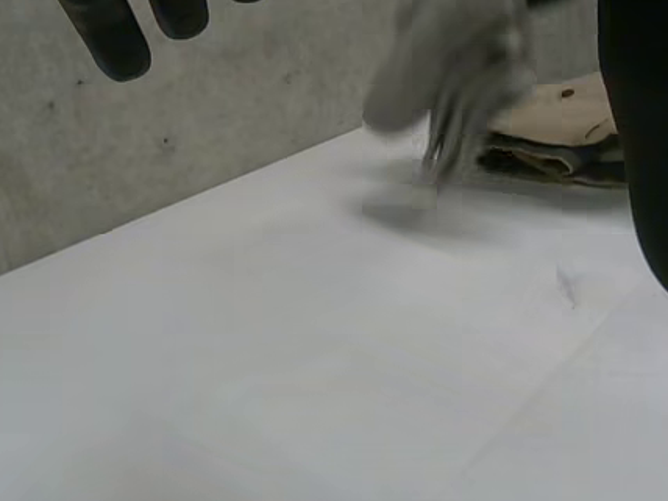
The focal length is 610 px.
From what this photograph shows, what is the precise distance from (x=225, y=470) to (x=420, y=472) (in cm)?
10.2

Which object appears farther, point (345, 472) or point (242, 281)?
point (242, 281)

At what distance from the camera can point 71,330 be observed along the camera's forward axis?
0.505 metres

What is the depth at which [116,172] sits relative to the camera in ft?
2.341

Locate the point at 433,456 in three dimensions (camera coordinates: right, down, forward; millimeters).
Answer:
(50, 103, 309)

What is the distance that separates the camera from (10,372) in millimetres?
462

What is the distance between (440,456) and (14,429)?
26.7 cm

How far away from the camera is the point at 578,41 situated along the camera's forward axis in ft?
4.392

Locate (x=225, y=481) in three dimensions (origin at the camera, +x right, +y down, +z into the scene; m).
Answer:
(-0.055, 0.117, 0.322)

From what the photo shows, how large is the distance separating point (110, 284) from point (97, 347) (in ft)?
0.374

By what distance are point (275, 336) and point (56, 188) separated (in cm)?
37.4

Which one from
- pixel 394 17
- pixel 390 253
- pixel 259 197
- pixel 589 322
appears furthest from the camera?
pixel 394 17

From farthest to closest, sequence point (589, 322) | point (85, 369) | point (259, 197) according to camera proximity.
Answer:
point (259, 197) → point (85, 369) → point (589, 322)

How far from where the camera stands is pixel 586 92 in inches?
26.46

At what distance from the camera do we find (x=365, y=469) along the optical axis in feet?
1.019

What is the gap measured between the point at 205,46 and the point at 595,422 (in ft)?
2.069

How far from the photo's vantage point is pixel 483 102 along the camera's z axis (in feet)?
1.398

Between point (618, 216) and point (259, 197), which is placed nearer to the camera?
point (618, 216)

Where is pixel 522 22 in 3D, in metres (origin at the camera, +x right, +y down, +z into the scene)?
(0.126, -0.153, 0.396)

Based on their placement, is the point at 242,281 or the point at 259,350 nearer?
the point at 259,350

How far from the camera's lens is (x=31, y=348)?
0.488 metres

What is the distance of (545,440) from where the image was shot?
0.303m

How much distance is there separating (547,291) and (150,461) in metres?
0.276
